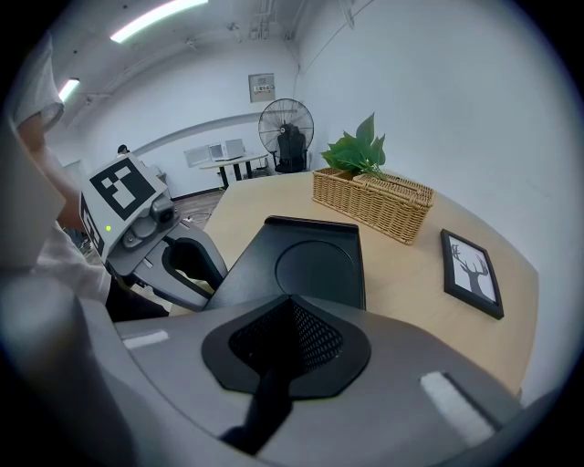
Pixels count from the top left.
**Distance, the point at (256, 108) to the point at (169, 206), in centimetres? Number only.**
296.6

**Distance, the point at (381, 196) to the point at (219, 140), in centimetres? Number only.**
302.9

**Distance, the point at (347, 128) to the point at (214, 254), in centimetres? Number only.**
148.8

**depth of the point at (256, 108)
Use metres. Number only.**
2.034

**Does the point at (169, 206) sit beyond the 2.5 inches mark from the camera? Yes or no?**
yes

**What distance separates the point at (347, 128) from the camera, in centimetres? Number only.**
108.9

